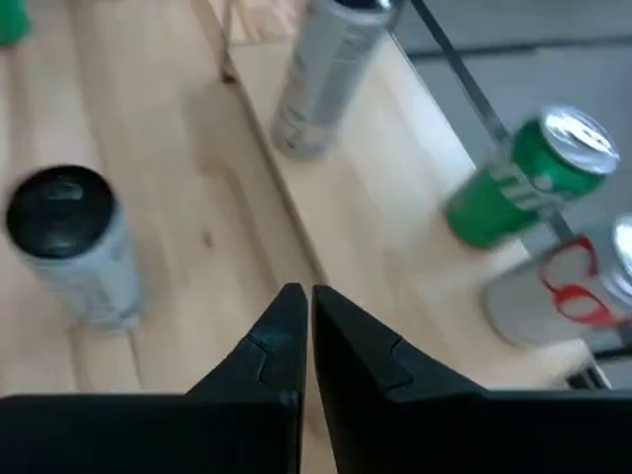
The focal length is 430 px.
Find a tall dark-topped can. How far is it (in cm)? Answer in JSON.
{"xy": [63, 217], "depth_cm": 21.1}
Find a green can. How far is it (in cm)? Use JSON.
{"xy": [556, 159], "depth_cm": 28.1}
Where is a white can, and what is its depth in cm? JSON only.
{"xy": [616, 275], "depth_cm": 24.9}
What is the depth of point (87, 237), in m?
0.210
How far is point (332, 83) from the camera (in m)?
0.307
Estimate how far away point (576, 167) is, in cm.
27.7
